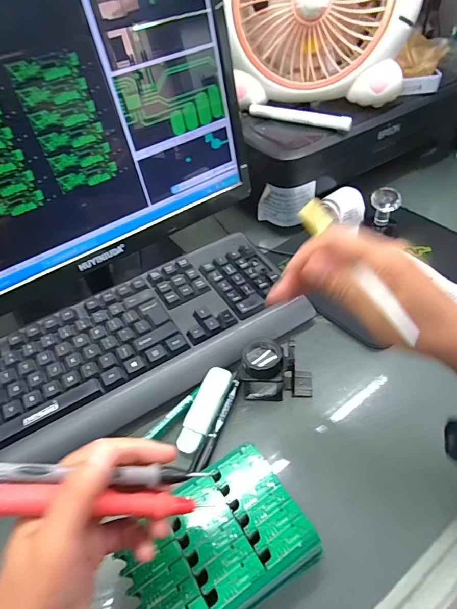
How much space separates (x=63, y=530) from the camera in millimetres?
196

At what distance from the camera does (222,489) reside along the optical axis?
12.17 inches

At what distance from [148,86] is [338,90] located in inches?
11.17

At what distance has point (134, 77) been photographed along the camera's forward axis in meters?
0.400

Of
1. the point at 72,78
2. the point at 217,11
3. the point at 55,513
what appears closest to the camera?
the point at 55,513

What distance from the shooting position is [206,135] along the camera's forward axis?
47.2 centimetres

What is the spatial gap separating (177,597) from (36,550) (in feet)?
0.379

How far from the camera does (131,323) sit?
433mm

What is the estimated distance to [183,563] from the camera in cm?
27.7

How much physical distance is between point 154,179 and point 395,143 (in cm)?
38.3

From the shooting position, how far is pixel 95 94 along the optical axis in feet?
1.267

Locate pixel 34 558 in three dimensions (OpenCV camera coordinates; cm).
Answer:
(-9.5, 12.5, 19.5)

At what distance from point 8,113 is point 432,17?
82.2 centimetres

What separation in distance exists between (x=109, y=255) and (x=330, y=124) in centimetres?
34.0

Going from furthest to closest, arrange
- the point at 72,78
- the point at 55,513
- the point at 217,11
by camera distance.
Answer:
1. the point at 217,11
2. the point at 72,78
3. the point at 55,513

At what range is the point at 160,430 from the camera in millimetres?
375

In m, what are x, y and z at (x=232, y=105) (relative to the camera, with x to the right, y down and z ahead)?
(0.005, -0.235, 0.471)

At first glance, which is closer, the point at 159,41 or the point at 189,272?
the point at 159,41

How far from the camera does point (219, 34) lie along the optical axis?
42.7 centimetres

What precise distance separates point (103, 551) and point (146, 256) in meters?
0.370

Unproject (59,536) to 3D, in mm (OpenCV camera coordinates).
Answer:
(-82, 113, 194)

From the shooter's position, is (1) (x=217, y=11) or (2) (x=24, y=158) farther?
(1) (x=217, y=11)

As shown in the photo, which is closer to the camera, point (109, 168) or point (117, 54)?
point (117, 54)
